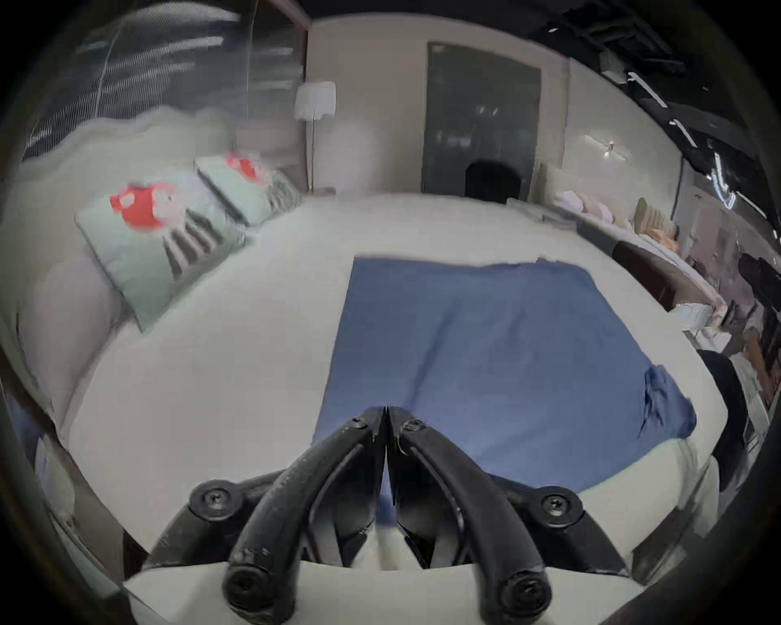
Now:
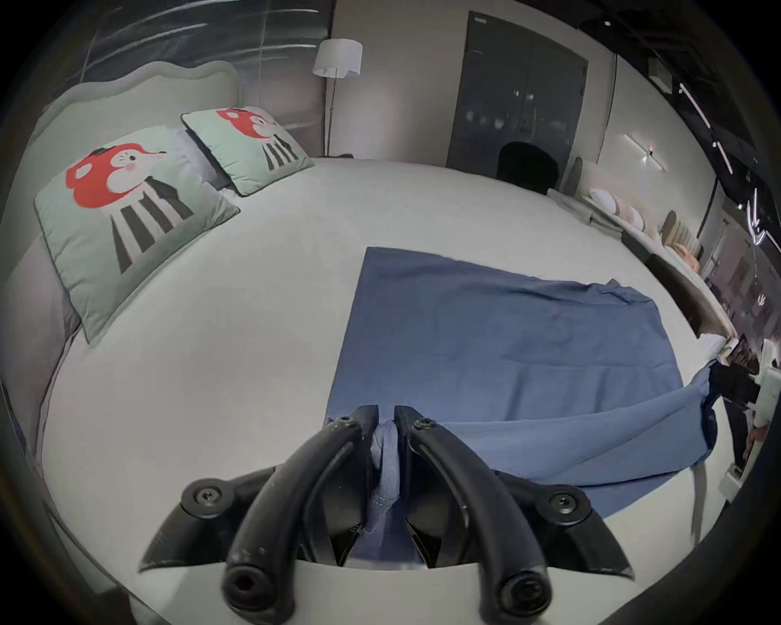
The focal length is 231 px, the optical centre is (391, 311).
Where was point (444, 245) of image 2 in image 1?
[408, 250]
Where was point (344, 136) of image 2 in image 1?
[325, 171]
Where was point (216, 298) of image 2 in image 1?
[258, 291]
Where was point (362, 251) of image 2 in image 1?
[350, 262]
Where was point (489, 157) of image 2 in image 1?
[457, 178]
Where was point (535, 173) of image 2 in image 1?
[500, 186]
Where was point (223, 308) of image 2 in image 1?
[265, 295]
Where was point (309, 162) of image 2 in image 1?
[301, 199]
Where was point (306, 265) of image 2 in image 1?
[317, 269]
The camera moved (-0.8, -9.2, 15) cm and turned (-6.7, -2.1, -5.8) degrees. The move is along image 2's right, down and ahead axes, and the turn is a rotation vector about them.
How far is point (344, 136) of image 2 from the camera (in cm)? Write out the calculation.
Same point in image 1: (325, 171)
Lens distortion: too large to triangulate
Depth ≈ 198.8 cm
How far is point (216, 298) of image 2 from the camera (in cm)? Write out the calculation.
Same point in image 1: (258, 291)
Lens distortion: too large to triangulate
Depth ≈ 23.9 cm
